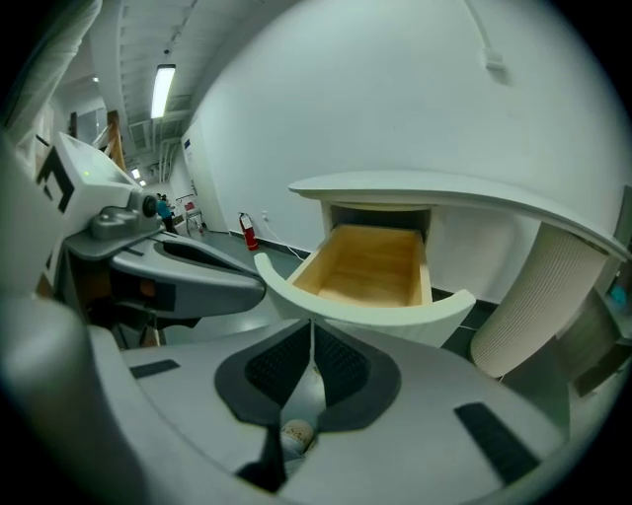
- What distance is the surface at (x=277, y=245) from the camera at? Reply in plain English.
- The distance between the camera and the surface at (x=277, y=245) comes out to 160.9 cm.
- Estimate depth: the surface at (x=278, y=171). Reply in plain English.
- Along the camera's viewing axis, the surface at (x=278, y=171) is 110.2 cm out.
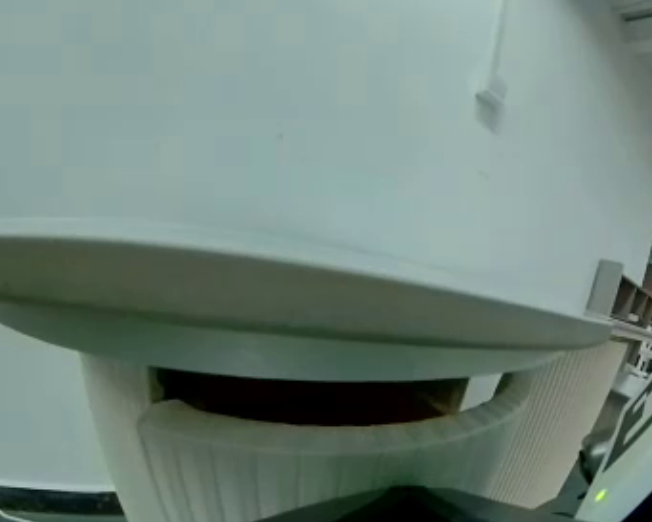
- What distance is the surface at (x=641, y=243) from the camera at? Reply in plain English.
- The distance between the camera and the surface at (x=641, y=243) comes out to 123.3 cm.
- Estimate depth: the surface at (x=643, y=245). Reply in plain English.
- Along the camera's viewing axis, the surface at (x=643, y=245) is 124.2 cm out.
